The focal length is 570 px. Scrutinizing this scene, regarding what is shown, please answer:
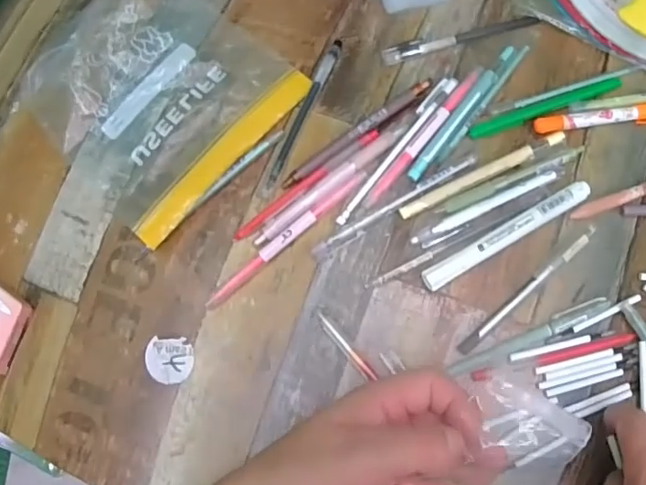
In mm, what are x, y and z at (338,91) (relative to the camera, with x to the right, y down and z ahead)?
(10, -120, 442)

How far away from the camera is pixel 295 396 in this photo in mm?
390

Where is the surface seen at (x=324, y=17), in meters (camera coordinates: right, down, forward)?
(-0.004, -0.193, 0.459)

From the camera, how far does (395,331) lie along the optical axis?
0.397 meters

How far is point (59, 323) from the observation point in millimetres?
411

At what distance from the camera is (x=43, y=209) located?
436mm

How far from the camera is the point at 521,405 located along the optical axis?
0.367 m

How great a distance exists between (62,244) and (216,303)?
0.145 m

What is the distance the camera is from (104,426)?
394mm

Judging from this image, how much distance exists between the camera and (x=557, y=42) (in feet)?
1.432

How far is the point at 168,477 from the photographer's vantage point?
381 mm

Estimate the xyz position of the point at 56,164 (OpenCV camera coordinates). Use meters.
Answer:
(-0.231, -0.069, 0.443)

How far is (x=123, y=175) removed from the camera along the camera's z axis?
1.433ft
